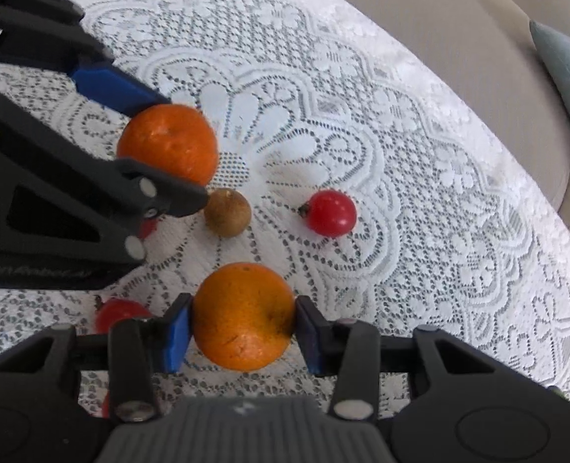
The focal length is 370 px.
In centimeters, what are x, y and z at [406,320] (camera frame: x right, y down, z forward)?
(8.4, 6.0, 24.0)

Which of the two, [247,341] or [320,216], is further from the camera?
[320,216]

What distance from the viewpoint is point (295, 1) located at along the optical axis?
0.36 m

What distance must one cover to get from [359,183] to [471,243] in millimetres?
113

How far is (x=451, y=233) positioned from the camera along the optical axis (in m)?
0.28

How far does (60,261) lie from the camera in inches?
2.80

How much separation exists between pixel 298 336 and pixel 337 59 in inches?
11.17

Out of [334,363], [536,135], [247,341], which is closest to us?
[334,363]

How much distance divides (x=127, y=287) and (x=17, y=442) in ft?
0.54

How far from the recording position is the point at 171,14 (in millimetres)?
293

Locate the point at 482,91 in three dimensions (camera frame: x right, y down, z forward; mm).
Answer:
(256, -172, 401)

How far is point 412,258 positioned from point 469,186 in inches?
4.39

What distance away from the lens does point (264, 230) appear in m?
0.23

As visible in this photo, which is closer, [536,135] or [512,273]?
[512,273]

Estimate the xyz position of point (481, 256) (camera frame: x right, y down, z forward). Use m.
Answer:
(0.167, 0.023, 0.284)

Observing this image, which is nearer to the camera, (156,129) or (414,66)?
(156,129)

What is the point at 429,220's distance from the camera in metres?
0.28

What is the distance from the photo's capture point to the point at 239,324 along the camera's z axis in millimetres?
127

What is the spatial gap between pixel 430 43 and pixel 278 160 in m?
0.30

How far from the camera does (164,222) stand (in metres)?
0.22

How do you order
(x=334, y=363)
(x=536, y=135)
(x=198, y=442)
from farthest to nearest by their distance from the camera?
(x=536, y=135) → (x=334, y=363) → (x=198, y=442)

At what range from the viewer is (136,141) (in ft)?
0.46

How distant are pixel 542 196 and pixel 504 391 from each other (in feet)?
1.33
